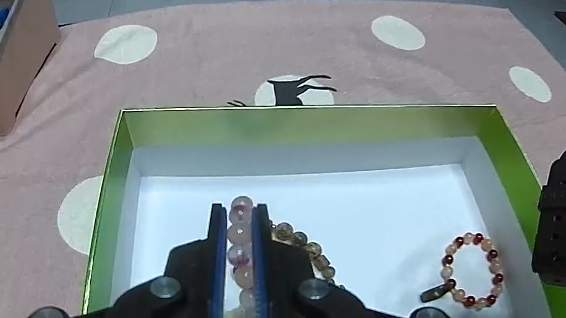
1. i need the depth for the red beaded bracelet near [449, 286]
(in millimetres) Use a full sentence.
The red beaded bracelet near [449, 286] has a depth from the camera of 216 mm.
